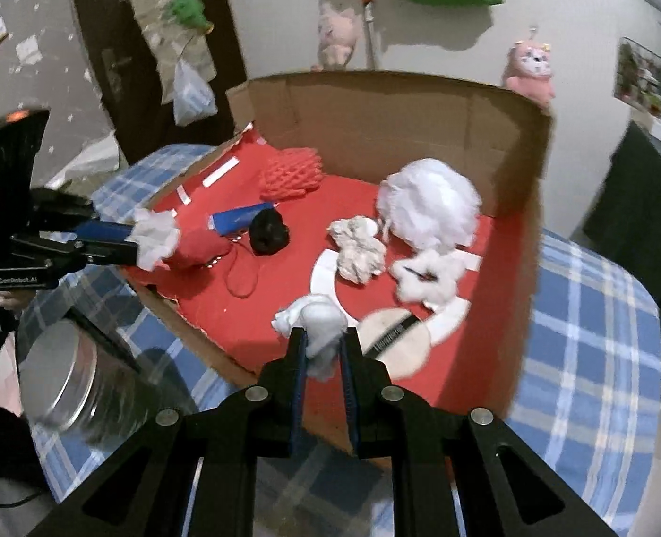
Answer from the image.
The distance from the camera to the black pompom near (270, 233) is 27 cm.
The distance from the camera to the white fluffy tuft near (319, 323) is 12 cm.
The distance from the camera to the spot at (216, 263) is 28 cm.
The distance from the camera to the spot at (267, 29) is 107 cm.
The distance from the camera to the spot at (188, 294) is 26 cm.
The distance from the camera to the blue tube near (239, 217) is 29 cm.
